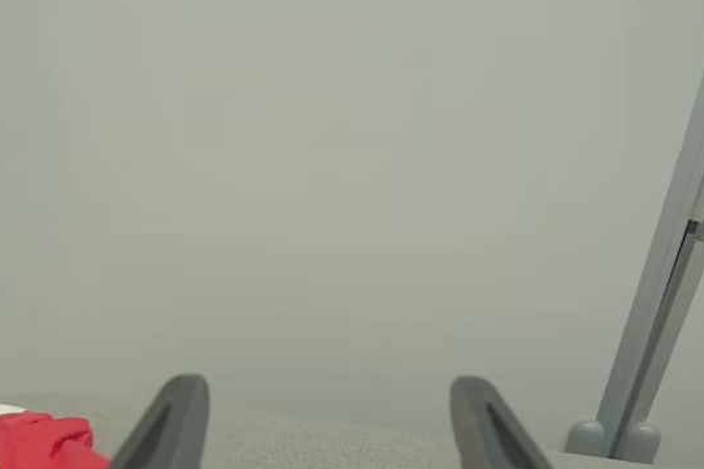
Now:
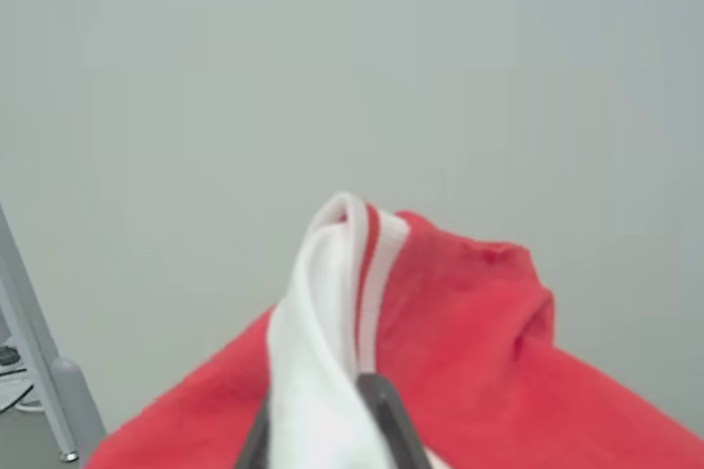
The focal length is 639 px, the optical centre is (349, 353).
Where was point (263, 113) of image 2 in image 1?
[61, 127]
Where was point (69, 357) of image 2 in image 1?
out of view
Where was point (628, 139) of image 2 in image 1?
[309, 185]
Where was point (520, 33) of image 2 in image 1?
[243, 104]
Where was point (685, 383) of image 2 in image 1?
[351, 361]
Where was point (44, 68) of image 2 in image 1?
out of view
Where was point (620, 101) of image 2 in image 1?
[304, 159]
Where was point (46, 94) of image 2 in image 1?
out of view
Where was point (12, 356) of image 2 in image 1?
out of view
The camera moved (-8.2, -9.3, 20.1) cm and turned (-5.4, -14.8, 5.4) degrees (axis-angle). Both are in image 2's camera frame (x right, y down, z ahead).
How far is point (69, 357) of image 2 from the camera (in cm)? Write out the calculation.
Same point in image 1: out of view, so can't triangulate
Estimated depth ~ 73.2 cm
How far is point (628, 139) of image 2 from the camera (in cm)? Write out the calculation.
Same point in image 1: (309, 185)
Lens distortion: small
With the camera's turn undone = (309, 185) rotated by (5.4, 14.8, -5.4) degrees = (457, 112)
Parallax in x = 457 - 628 = -171 px
Pixels from centre = 457 - 349 = 108 px
Depth = (focal length * move right - pixels from centre * move ahead) / parallax = (639 * (-8.2) - 108 * 20.1) / (-171) = (-5239.8 - 2170.8) / (-171) = -7410.6 / (-171) = 43.3 cm
